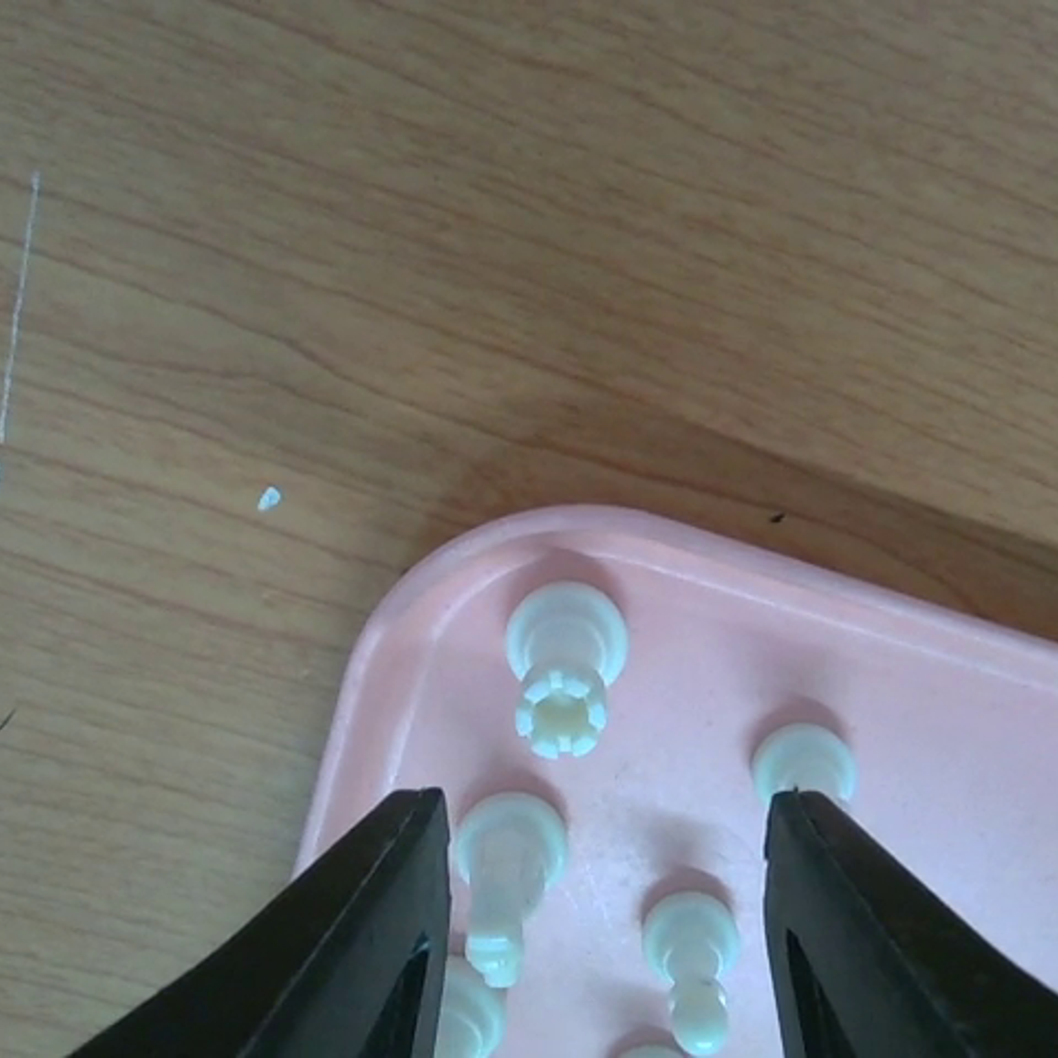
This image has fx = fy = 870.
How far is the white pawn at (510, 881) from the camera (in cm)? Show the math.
Actual size: about 2.9 cm
Edges: (510, 794), (510, 986)
Size in pixels = 986 - 794 = 192 px
Depth = focal length * actual size / size in pixels = 870 * 2.9 / 192 = 13.1 cm
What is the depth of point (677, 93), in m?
0.11
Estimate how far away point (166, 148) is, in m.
0.11
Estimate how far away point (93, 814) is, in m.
0.14
